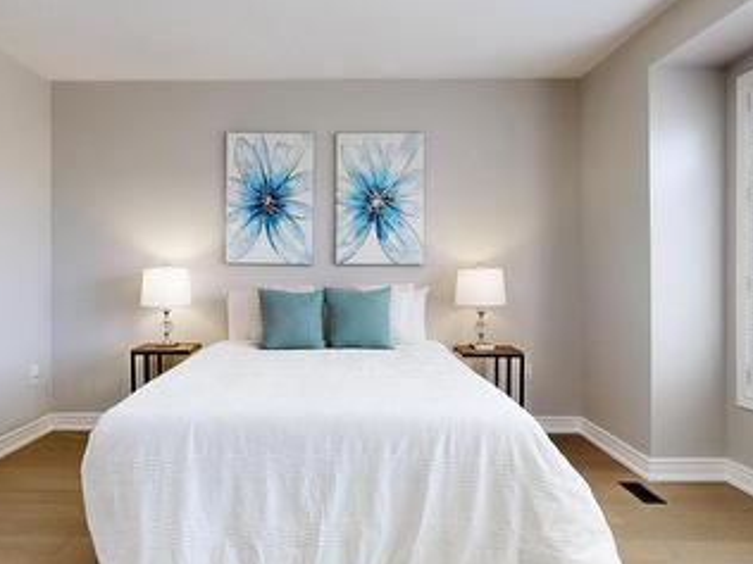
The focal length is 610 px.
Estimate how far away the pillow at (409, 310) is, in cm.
397.9
